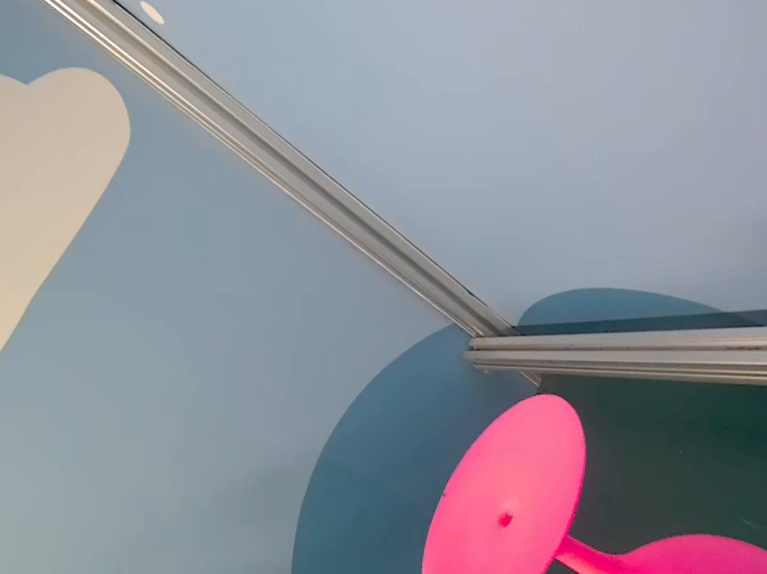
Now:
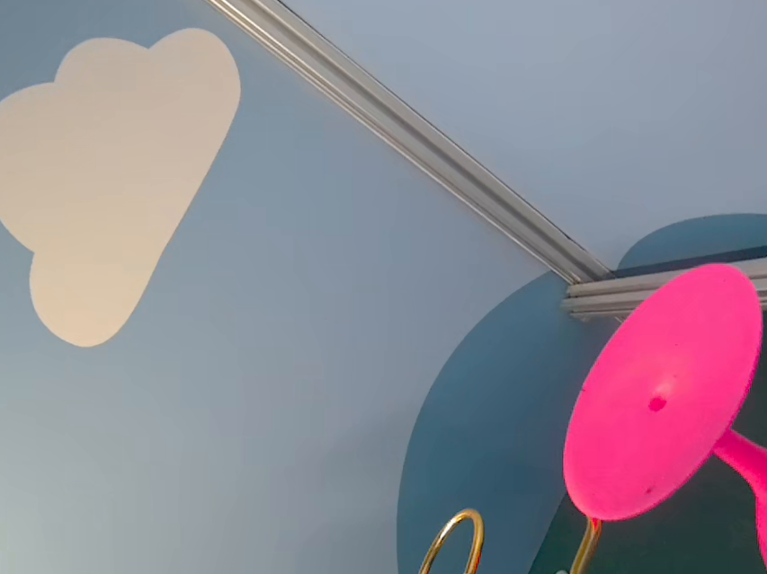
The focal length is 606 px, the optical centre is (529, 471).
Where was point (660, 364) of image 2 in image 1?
[507, 482]
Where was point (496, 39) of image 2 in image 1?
[392, 118]
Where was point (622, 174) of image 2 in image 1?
[515, 246]
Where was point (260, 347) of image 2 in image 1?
[144, 395]
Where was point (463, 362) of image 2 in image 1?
[363, 412]
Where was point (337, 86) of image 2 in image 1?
[234, 139]
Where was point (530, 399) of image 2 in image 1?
[432, 448]
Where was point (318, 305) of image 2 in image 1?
[210, 353]
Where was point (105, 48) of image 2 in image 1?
out of view
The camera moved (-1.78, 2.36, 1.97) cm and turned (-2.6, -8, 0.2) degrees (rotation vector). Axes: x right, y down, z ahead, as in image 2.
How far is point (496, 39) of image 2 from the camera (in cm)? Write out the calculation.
Match in image 1: (392, 118)
Lens distortion: small, but non-square pixels can throw off triangulation
Depth by eye ≈ 47.2 cm
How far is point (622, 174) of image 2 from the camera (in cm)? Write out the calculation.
Match in image 1: (515, 246)
Lens distortion: small, but non-square pixels can throw off triangulation
Depth by eye ≈ 56.0 cm
